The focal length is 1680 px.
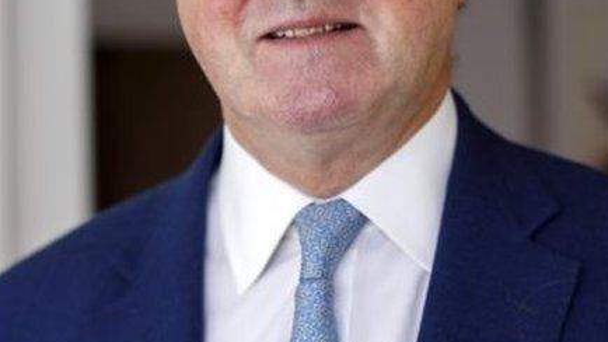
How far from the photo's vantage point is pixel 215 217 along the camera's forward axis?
1654mm

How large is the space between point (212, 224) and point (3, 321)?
23cm

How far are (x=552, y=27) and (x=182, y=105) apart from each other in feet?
4.15

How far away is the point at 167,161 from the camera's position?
18.4ft

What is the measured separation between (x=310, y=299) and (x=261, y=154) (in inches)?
5.8

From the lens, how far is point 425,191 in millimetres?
1520

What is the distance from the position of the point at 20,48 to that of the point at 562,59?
3.19 m

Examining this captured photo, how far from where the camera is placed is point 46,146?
276 cm

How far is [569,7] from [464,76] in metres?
0.50

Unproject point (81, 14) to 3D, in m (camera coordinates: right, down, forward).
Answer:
(-0.37, -0.26, 2.79)

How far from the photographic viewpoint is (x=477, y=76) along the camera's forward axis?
5508 mm

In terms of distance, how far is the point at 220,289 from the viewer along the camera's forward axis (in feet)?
5.25

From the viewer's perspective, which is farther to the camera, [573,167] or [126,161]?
[126,161]

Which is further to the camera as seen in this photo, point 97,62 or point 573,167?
point 97,62

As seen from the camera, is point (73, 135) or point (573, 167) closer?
point (573, 167)

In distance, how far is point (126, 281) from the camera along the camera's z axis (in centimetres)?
164

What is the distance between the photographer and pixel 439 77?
4.98ft

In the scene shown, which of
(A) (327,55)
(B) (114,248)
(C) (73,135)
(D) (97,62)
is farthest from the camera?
(D) (97,62)

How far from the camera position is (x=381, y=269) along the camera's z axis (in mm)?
1524

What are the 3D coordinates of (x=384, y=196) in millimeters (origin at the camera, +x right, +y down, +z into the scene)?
(72, 23, 1506)

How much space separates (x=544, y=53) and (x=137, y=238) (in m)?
4.07

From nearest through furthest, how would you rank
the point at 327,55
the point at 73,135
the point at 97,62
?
the point at 327,55, the point at 73,135, the point at 97,62

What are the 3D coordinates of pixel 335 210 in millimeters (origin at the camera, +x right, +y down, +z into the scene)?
(28, 36, 1504)
